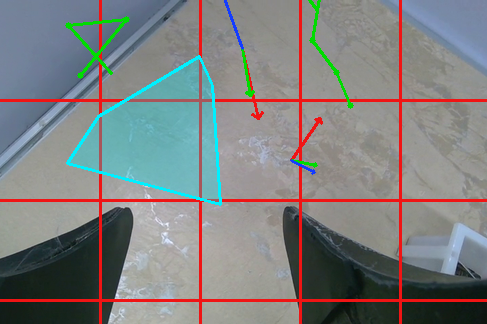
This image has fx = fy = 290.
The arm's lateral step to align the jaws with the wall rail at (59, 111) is 0.199 m left.
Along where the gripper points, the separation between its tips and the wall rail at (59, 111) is 0.218 m.
